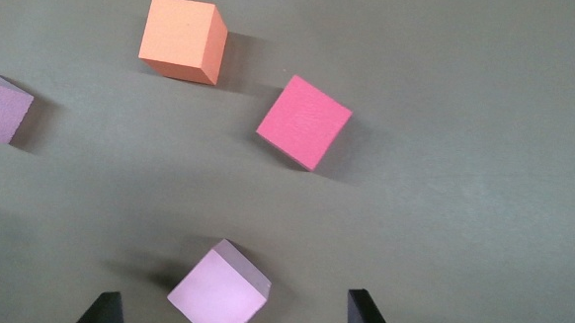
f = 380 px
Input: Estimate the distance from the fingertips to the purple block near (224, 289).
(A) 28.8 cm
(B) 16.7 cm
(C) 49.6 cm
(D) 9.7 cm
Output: B
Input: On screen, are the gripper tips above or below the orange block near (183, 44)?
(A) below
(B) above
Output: A
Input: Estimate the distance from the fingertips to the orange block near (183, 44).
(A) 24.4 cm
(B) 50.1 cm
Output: A
